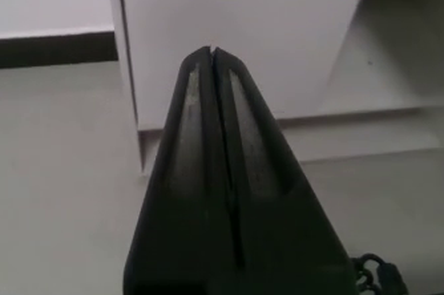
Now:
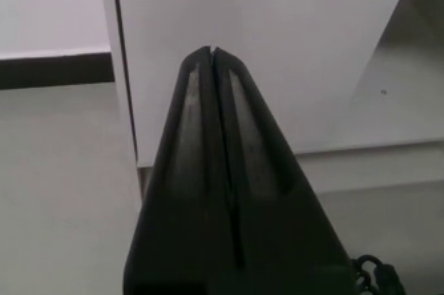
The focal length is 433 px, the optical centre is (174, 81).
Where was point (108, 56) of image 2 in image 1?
[111, 36]
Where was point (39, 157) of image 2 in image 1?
[45, 129]
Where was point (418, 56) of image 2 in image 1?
[401, 30]
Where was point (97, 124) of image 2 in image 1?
[100, 99]
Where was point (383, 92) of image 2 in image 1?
[368, 62]
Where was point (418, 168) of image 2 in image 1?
[403, 137]
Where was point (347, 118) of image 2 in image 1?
[335, 86]
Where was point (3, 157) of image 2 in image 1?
[11, 130]
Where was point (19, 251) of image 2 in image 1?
[27, 215]
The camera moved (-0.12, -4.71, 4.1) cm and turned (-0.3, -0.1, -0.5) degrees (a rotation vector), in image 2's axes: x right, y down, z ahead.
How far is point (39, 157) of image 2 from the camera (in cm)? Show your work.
Match in image 1: (45, 129)
Lens distortion: small
Without the rotation = (45, 129) rotated by (0.3, 0.1, 0.5) degrees = (45, 126)
Parallax in y = 126 - 157 = -31 px
Pixels from centre = 126 - 81 = 45 px
Depth = (focal length * move down - pixels from centre * move ahead) / parallax = (433 * (-4.71) - 45 * 4.1) / (-31) = (-2039.43 - 184.5) / (-31) = -2223.93 / (-31) = 71.7 cm
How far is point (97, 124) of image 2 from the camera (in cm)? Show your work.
Match in image 1: (100, 99)
Lens distortion: small
Without the rotation = (100, 99) rotated by (0.3, 0.1, 0.5) degrees = (101, 96)
Parallax in y = 96 - 124 = -28 px
Pixels from centre = 96 - 81 = 15 px
Depth = (focal length * move down - pixels from centre * move ahead) / parallax = (433 * (-4.71) - 15 * 4.1) / (-28) = (-2039.43 - 61.5) / (-28) = -2100.93 / (-28) = 75.0 cm
